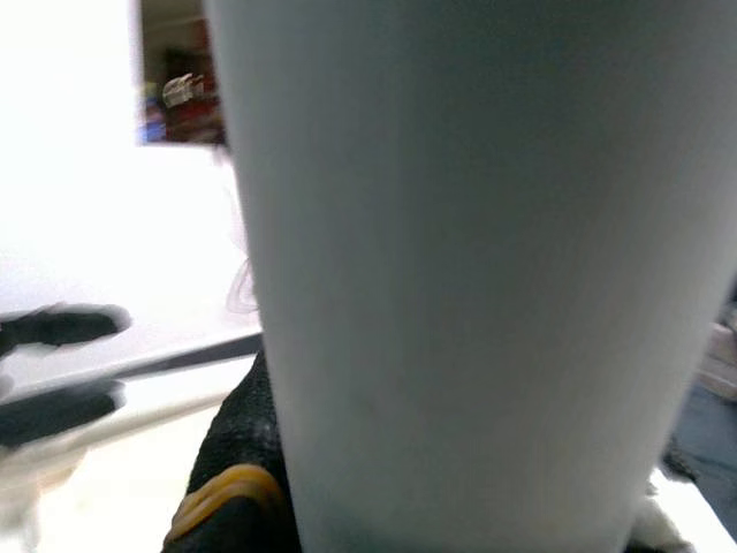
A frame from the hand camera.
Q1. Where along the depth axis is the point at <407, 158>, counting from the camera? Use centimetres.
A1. 4.3

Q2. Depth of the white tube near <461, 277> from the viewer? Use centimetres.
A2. 4.6

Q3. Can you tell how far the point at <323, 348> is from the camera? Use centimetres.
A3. 5.5

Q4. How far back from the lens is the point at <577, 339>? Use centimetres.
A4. 4.8

